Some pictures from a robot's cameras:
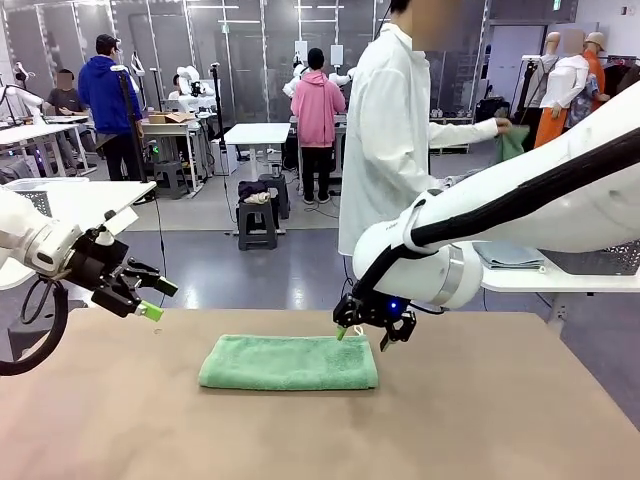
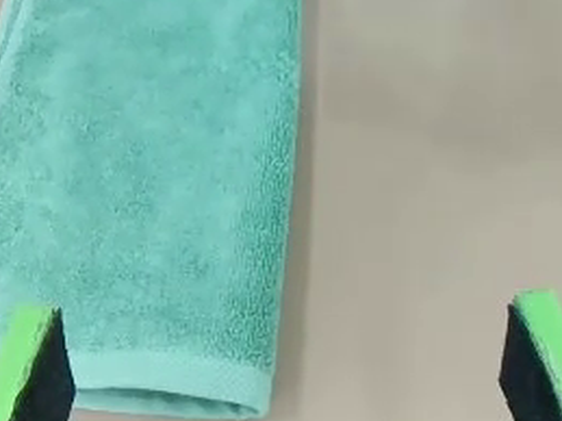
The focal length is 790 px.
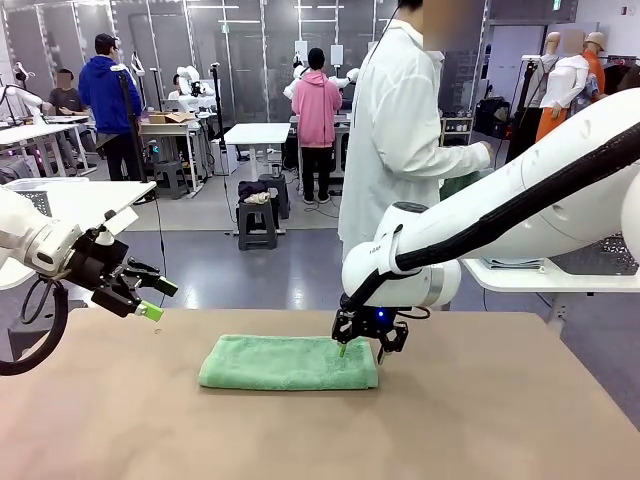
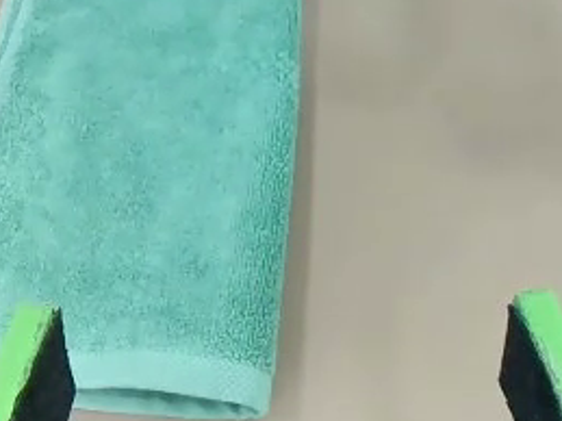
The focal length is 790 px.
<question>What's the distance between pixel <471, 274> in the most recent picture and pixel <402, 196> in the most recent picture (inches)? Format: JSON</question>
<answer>{"result_in": 2.1}</answer>
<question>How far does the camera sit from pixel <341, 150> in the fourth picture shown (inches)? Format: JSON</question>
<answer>{"result_in": 15.9}</answer>
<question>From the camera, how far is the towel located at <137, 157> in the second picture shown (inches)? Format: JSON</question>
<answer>{"result_in": 15.4}</answer>
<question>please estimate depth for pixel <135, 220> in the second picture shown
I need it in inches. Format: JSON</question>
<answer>{"result_in": 14.7}</answer>
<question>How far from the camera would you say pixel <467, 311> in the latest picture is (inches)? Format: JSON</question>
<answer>{"result_in": 14.4}</answer>
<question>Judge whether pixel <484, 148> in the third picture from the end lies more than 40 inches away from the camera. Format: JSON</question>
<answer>{"result": false}</answer>
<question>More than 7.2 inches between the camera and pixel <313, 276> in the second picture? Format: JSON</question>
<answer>{"result": true}</answer>
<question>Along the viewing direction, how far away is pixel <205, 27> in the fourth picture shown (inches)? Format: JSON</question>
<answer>{"result_in": 16.9}</answer>
